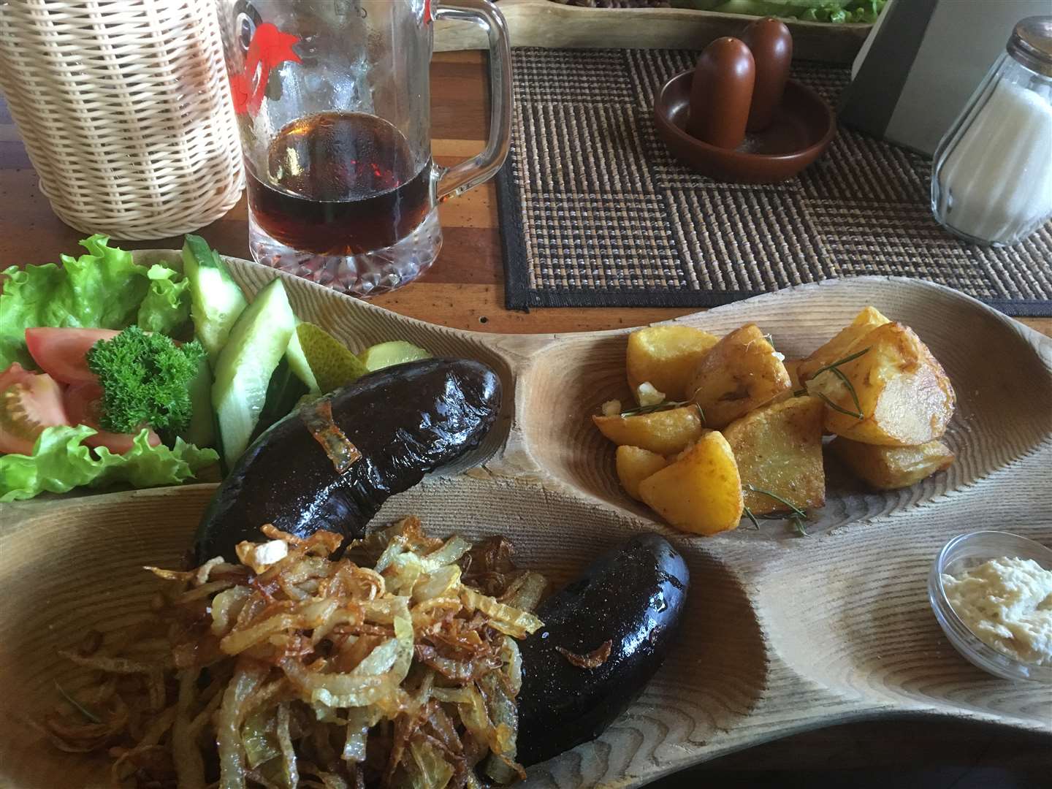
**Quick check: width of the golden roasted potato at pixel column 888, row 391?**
4.7 cm.

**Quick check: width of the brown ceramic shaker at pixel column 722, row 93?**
3.4 cm.

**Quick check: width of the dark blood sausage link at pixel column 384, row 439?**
4.2 cm.

